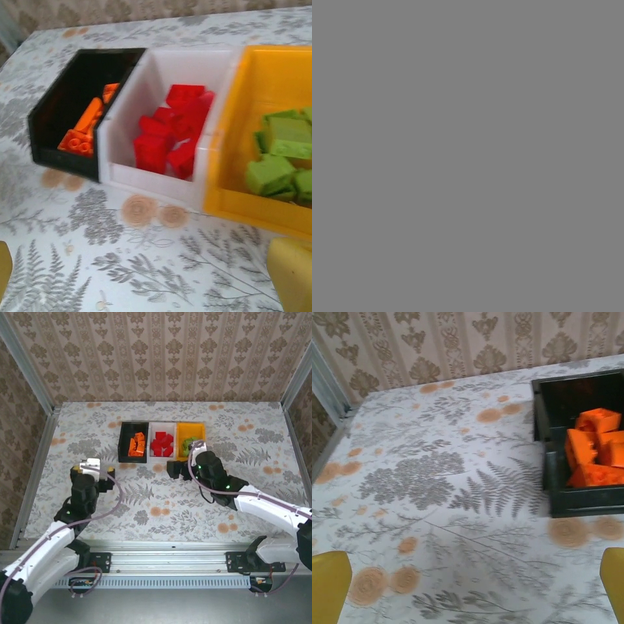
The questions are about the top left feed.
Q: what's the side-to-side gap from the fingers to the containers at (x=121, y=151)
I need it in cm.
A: 1.7 cm left, roughly.
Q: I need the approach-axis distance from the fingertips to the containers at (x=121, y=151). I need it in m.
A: Around 0.209 m forward.
